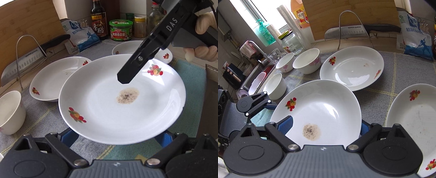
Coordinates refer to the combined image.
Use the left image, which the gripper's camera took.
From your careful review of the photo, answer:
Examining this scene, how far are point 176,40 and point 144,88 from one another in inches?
3.65

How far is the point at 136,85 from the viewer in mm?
202

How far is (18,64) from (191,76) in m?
0.528

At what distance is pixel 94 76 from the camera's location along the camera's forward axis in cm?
21.9

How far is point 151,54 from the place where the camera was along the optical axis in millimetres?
128

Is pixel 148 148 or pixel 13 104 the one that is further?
pixel 13 104

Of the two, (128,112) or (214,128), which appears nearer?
(128,112)

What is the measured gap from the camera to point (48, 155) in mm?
62

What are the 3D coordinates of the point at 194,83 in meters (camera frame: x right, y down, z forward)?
(0.227, -0.017, 0.278)

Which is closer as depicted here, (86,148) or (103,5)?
(86,148)

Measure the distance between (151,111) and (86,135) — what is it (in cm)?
8.9

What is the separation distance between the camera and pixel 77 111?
16.2 centimetres

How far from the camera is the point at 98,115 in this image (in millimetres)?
165

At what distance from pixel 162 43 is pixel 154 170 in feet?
0.373

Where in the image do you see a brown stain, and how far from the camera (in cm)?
(127, 95), 18.9 cm

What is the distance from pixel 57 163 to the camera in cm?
5.6

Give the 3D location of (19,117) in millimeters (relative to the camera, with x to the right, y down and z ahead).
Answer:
(-195, 58, 212)

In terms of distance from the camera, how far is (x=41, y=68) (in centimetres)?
42.0
